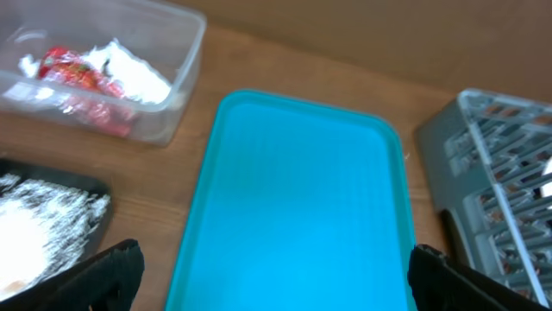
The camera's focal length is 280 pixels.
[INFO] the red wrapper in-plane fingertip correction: Left by 0.27 meters; up by 0.02 meters
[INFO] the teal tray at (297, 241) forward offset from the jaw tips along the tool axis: 0.20 meters
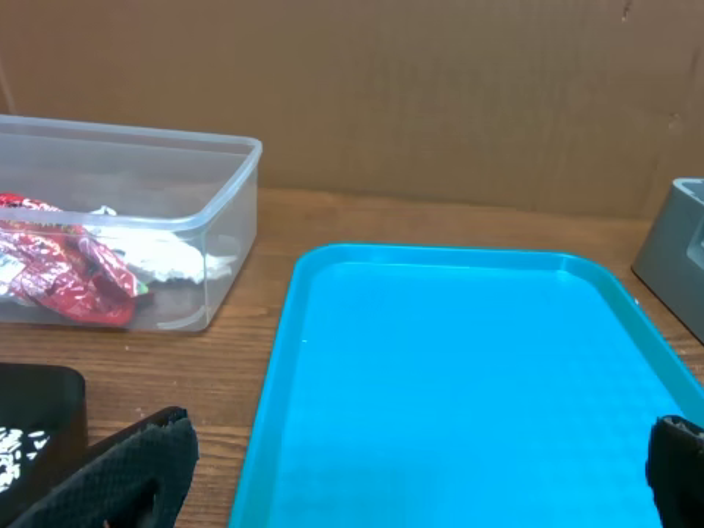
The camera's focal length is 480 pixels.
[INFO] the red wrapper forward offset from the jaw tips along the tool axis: 0.20 meters
